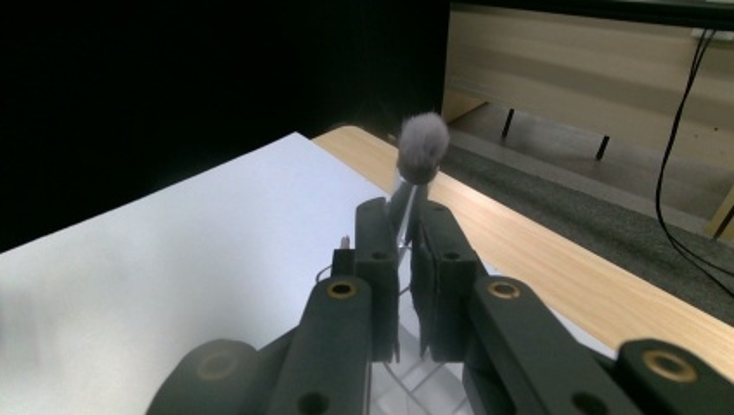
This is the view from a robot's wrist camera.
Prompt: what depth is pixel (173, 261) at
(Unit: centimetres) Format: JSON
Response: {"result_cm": 40.2}

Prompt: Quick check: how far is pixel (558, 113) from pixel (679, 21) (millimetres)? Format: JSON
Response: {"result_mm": 665}

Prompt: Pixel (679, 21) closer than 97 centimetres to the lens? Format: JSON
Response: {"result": true}

